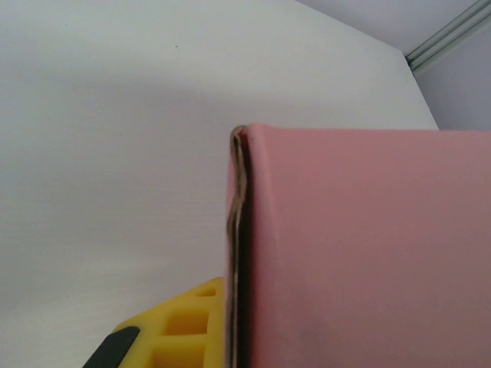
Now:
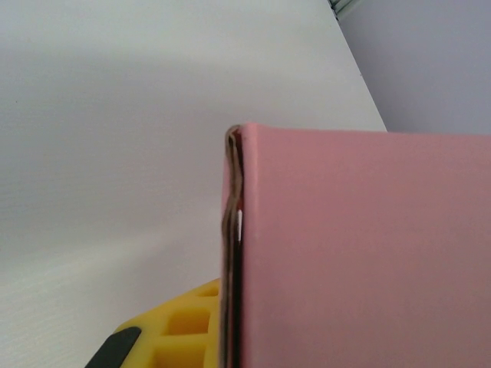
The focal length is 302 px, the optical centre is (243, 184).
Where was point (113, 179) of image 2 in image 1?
[191, 212]
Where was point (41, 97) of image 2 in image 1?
[140, 130]
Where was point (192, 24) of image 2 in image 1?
[275, 74]
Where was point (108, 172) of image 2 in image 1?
[188, 206]
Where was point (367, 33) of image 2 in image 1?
[445, 89]
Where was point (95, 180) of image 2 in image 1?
[175, 212]
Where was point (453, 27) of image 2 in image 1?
out of view
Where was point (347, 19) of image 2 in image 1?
[425, 75]
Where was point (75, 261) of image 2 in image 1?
[148, 291]
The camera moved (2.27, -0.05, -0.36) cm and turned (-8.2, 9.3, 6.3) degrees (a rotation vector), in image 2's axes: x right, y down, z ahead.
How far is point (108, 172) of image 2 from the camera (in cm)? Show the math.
Same point in image 1: (188, 206)
Lens distortion: small
With the camera's turn undone = (188, 206) rotated by (8.2, -9.3, -6.3) degrees = (136, 172)
Shift in x = 136 - 108 = 28 px
Pixels from centre = 136 - 243 = -107 px
Depth = (focal length * move right - pixels from centre * move ahead) / shift = (302 * 2.27 - (-107) * (-0.36)) / 28 = (685.54 - 38.52) / 28 = 647.02 / 28 = 23.1 cm
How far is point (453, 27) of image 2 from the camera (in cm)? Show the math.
Same point in image 1: out of view, so can't triangulate
Estimated depth ≈ 55.2 cm
